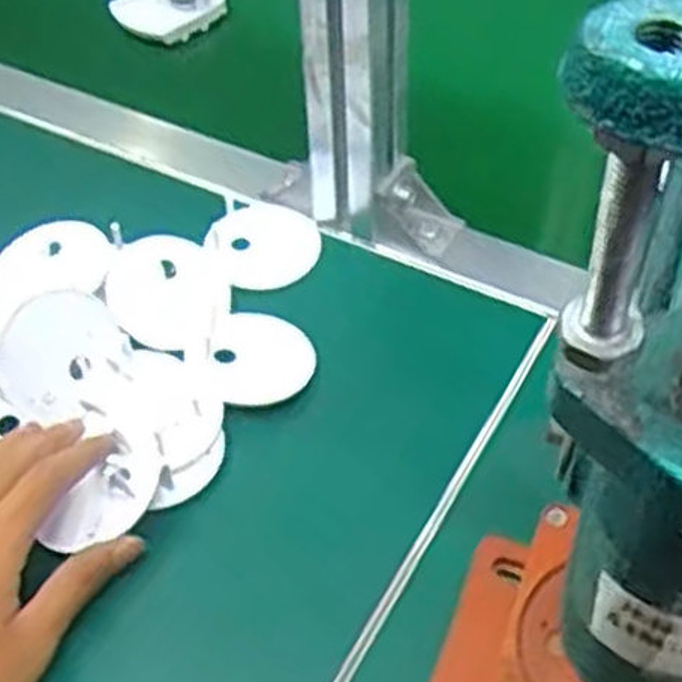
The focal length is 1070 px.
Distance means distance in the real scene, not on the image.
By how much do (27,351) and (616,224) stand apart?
385mm

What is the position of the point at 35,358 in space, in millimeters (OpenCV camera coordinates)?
(-140, 8, 497)

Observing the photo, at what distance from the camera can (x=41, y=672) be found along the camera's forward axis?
43.1 centimetres

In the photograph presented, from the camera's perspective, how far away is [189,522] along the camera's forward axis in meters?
0.47

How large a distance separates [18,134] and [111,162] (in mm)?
119

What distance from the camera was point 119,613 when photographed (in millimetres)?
447

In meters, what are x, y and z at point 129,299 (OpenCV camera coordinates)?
(-0.107, -0.022, 0.548)

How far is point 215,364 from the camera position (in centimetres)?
52.5

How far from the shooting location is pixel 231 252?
58.4cm

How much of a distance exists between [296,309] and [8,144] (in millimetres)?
302

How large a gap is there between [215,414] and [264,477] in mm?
39

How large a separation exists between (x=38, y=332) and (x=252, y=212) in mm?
150

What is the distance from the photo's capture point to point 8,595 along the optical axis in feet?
1.39

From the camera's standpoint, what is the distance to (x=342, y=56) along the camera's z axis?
0.50 meters

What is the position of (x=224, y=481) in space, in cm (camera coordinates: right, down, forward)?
(-5.3, 6.4, 49.2)

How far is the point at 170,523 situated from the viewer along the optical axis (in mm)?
474

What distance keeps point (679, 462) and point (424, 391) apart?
1.096 ft

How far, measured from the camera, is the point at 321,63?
20.12 inches
